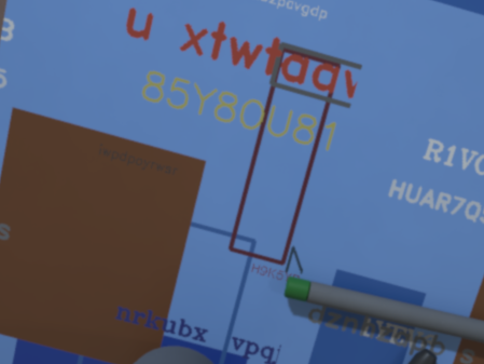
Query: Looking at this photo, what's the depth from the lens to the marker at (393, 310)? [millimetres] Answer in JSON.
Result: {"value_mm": 310}
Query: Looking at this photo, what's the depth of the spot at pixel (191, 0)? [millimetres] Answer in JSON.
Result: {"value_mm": 309}
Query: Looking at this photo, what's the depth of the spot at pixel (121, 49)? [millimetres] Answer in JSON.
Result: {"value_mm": 319}
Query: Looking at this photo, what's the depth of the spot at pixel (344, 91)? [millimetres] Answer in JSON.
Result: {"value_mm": 306}
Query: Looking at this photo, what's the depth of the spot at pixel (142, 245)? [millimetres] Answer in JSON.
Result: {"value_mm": 336}
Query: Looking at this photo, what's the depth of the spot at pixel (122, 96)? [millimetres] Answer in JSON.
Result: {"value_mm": 323}
